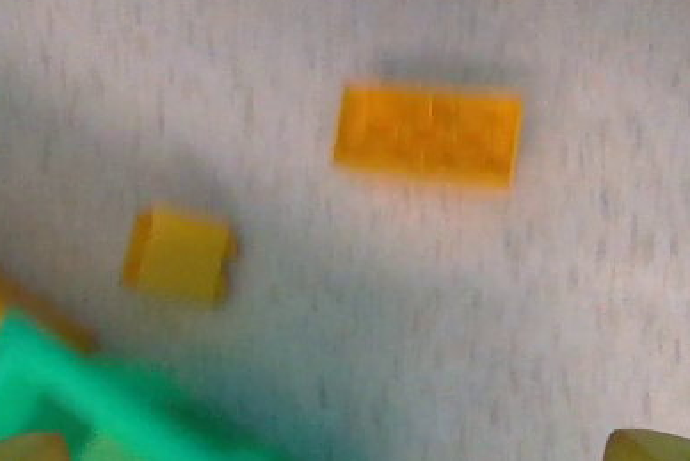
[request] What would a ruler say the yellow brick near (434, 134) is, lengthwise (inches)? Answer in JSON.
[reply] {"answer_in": 2.5}
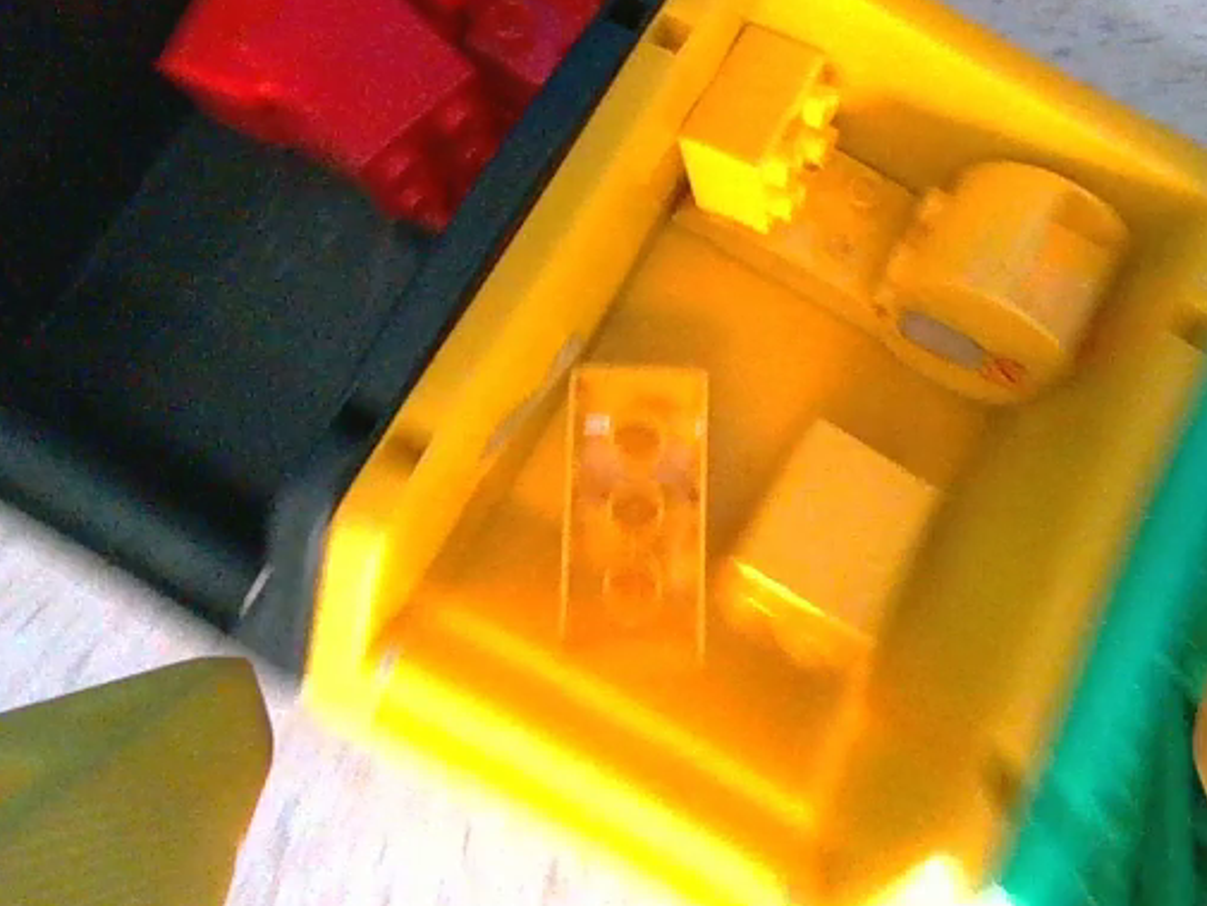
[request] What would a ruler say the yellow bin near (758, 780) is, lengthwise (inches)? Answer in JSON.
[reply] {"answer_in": 6.8}
